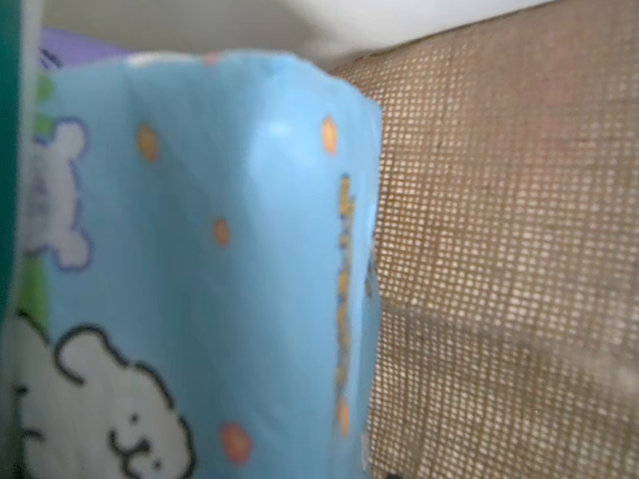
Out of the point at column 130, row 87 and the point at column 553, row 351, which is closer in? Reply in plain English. In this photo, of the point at column 130, row 87 and the point at column 553, row 351, the one closer to the camera is the point at column 130, row 87.
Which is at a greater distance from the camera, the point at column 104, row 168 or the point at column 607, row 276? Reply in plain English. Given the point at column 104, row 168 and the point at column 607, row 276, the farther one from the lens is the point at column 607, row 276.
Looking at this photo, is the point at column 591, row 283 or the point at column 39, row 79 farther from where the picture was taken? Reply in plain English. Of the point at column 591, row 283 and the point at column 39, row 79, the one farther from the camera is the point at column 591, row 283.
